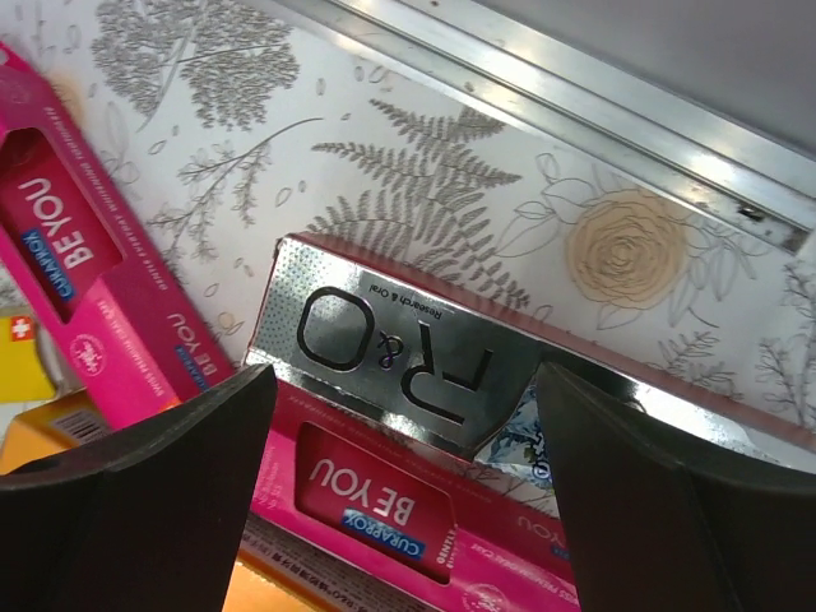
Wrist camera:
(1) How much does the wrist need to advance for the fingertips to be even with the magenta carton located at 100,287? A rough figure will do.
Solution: Approx. 0.04 m.
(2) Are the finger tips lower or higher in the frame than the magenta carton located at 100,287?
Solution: Lower.
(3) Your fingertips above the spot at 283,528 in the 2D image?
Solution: Yes.
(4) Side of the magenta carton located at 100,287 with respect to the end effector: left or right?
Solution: Left!
